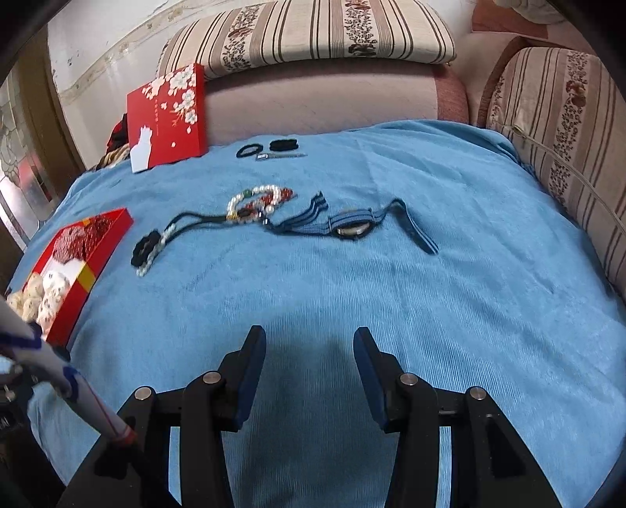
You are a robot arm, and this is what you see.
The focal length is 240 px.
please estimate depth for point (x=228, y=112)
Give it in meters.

around 0.468m

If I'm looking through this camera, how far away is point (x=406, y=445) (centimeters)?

around 4.8cm

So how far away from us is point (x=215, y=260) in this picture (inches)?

around 8.8in

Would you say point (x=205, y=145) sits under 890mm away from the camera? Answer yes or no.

yes

